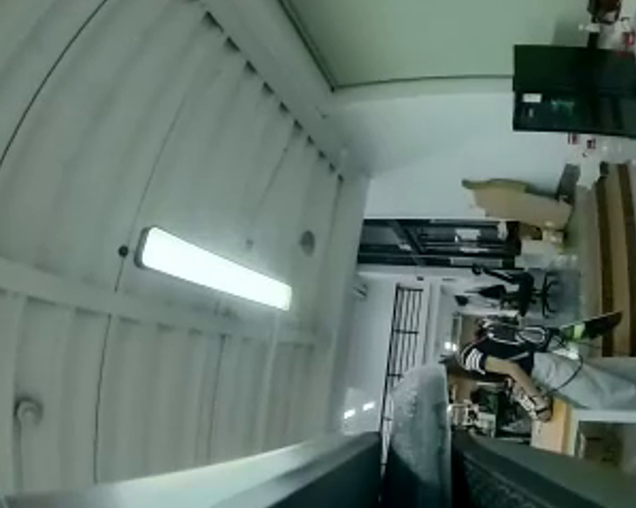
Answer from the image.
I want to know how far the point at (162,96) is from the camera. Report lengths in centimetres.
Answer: 192.2cm or so.
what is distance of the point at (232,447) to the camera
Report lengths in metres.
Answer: About 2.413m.
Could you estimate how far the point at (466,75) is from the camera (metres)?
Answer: 2.349m from the camera.
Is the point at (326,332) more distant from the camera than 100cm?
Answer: Yes
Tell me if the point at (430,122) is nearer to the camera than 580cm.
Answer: Yes
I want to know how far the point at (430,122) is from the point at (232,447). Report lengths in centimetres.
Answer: Somewhere around 331.1cm.
